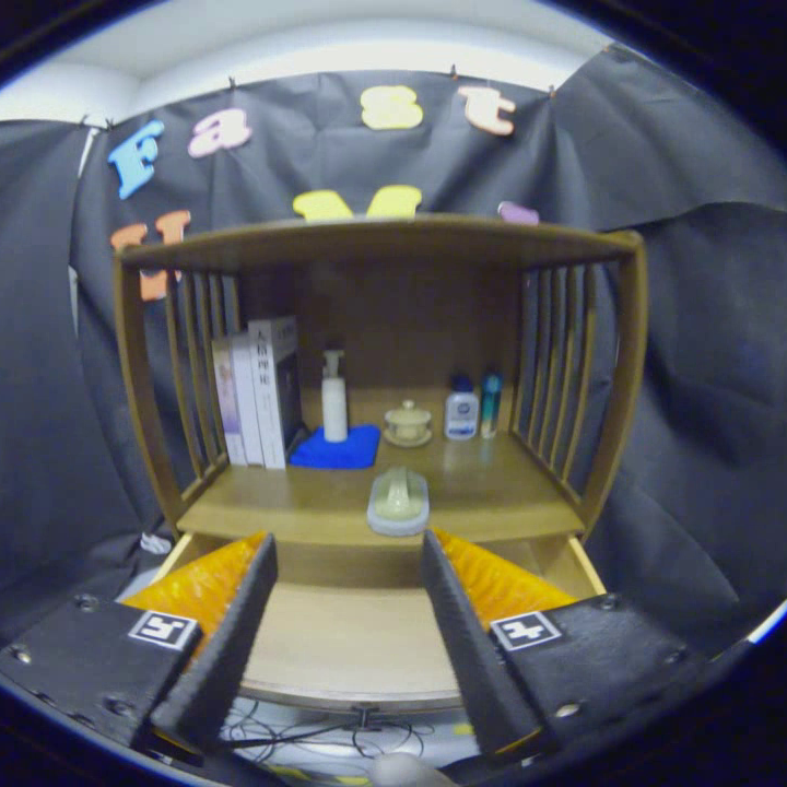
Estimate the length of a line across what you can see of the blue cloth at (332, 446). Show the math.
Physical size ≈ 13.8 cm
Edges: (298, 446), (377, 446)
Size in pixels = 377 - 298 = 79 px
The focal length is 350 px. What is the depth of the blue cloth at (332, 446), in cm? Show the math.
Depth = focal length · physical size / size in pixels = 350 · 13.8 / 79 = 61.1 cm
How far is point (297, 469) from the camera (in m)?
0.565
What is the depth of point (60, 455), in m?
0.877
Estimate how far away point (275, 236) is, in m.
0.308
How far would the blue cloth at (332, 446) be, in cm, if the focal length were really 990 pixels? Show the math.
Depth = focal length · physical size / size in pixels = 990 · 13.8 / 79 = 172.9 cm
